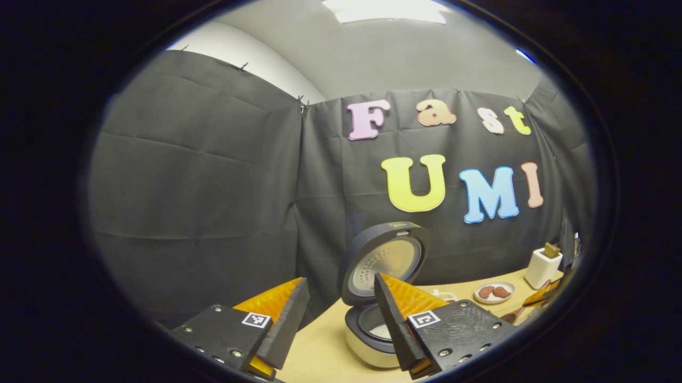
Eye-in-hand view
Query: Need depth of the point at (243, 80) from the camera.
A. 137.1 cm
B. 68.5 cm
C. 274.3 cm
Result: B. 68.5 cm
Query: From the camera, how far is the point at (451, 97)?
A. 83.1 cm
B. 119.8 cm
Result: A. 83.1 cm
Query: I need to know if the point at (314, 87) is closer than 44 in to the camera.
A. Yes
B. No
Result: B. No
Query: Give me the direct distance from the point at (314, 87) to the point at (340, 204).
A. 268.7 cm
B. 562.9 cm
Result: A. 268.7 cm
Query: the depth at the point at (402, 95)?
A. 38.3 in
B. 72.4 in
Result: A. 38.3 in
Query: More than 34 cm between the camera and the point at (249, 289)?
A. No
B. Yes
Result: B. Yes
